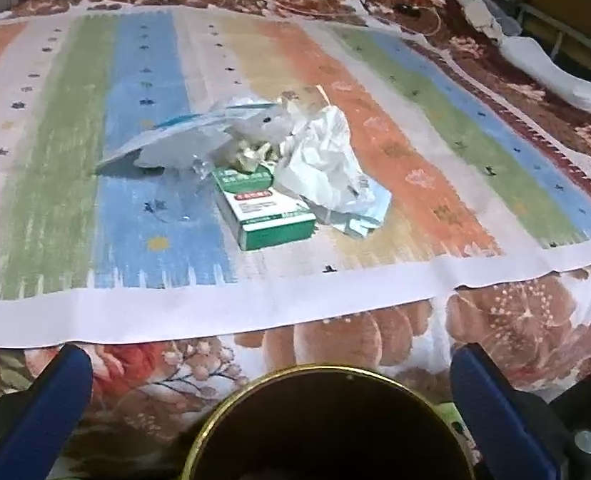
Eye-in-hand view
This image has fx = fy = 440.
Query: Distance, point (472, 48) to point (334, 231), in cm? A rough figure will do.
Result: I'd say 107 cm.
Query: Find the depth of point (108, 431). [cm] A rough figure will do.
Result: Its depth is about 35 cm.
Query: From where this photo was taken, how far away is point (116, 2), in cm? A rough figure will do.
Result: I'd say 92 cm.
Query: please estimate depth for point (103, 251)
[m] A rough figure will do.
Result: Approximately 0.36 m.
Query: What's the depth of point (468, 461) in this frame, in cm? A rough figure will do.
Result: Point (468, 461) sits about 33 cm away.
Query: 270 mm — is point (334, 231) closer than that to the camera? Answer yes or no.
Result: No
